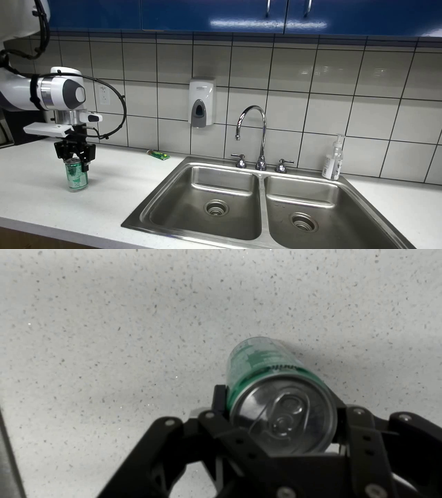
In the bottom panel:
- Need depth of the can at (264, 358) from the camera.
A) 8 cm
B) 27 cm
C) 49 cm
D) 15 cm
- D)
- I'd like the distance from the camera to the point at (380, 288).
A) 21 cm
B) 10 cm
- A)
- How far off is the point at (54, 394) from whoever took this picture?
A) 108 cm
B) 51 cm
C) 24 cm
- C)
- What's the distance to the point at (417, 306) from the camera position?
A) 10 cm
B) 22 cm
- B)
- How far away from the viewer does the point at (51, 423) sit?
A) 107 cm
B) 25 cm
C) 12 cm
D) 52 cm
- B)
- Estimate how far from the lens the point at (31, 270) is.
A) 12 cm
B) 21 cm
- B)
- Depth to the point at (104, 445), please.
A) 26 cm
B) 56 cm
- A)
